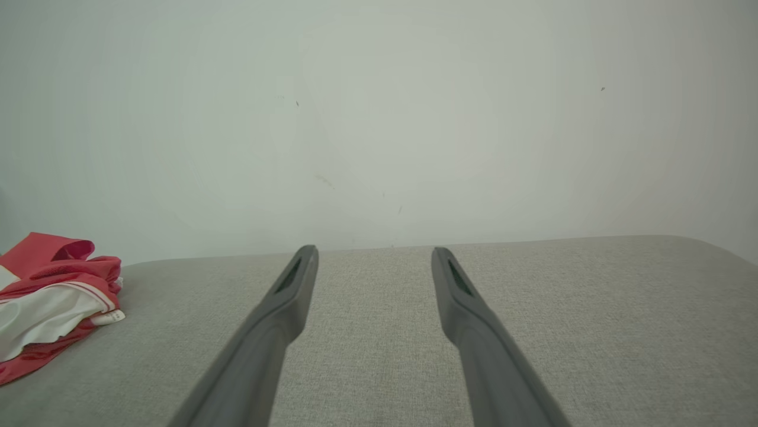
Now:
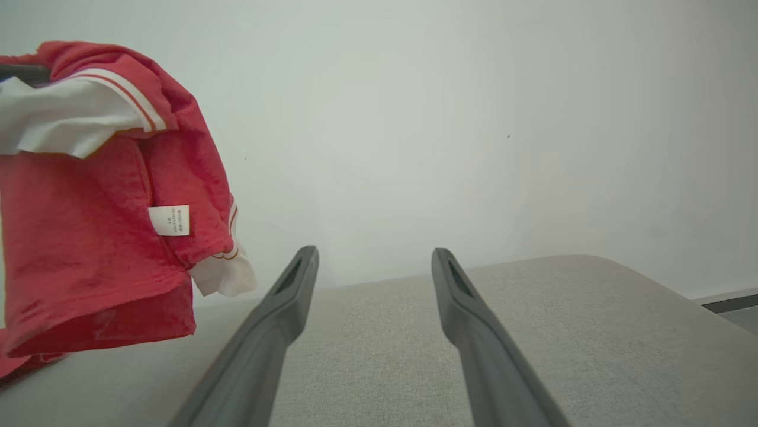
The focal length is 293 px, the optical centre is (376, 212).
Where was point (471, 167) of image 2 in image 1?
[552, 124]
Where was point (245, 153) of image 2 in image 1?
[297, 97]
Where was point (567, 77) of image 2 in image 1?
[690, 18]
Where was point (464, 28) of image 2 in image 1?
out of view
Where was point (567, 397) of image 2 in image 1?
[690, 408]
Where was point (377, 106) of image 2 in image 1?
[448, 45]
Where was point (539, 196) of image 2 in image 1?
[630, 164]
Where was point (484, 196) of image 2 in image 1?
[563, 160]
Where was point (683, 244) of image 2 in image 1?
out of view
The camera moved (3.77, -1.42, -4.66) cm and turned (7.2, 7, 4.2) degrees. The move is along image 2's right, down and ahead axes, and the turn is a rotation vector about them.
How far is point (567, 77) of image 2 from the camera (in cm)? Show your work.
Match in image 1: (690, 18)
Lens distortion: too large to triangulate
Depth by eye ≈ 54.0 cm
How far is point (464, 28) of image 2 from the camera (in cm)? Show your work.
Match in image 1: out of view, so can't triangulate
Depth by eye ≈ 52.2 cm
